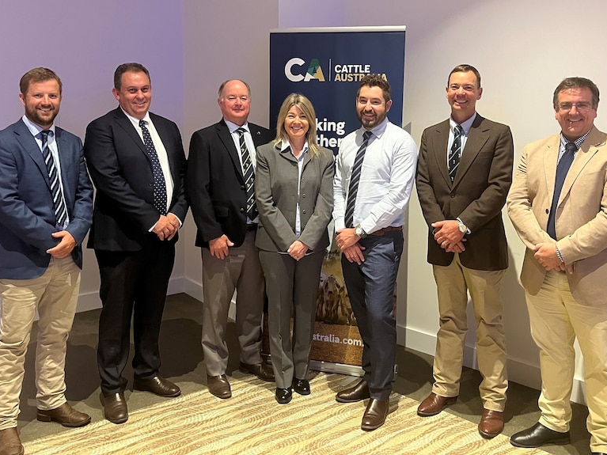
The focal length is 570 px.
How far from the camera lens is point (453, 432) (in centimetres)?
311

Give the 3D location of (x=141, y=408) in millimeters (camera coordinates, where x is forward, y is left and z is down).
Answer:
(3382, 958, 1071)

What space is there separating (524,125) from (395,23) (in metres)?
1.36

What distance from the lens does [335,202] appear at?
133 inches

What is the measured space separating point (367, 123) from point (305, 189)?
526mm

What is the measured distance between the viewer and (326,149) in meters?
3.52

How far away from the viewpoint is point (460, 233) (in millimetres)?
3045

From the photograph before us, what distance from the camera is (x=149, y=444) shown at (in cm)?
298

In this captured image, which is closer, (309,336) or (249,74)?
(309,336)

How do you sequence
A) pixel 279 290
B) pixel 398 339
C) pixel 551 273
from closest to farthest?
pixel 551 273 < pixel 279 290 < pixel 398 339

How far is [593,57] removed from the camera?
3.27m

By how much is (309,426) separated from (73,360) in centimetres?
193

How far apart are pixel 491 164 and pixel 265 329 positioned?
1.91 m

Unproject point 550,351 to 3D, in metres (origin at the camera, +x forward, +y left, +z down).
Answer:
(2.92, -1.28, 0.64)

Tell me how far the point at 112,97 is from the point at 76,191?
236 centimetres

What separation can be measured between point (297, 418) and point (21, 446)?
56.3 inches

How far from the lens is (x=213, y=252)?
3.51 m

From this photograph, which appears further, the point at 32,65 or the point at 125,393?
the point at 32,65

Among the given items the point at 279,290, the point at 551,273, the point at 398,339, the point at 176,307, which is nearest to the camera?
the point at 551,273

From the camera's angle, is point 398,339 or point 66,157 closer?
point 66,157

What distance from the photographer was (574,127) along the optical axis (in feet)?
8.90

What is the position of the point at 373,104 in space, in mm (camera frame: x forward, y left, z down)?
(3175, -394, -686)

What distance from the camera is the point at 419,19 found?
4.17 meters
